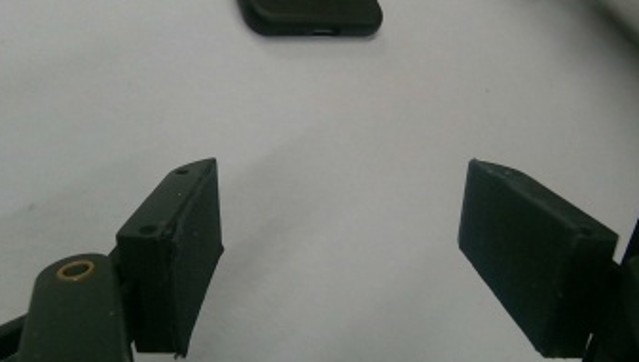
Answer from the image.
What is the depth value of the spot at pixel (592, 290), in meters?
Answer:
Around 0.075 m.
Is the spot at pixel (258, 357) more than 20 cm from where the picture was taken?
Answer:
No.
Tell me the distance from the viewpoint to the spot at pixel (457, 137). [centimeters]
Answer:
Around 21.8 cm.
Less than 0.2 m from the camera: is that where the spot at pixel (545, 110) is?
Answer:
No.
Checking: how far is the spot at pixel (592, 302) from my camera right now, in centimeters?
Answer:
Around 7.6 cm.
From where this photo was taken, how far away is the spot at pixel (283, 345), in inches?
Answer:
Around 5.5 in.
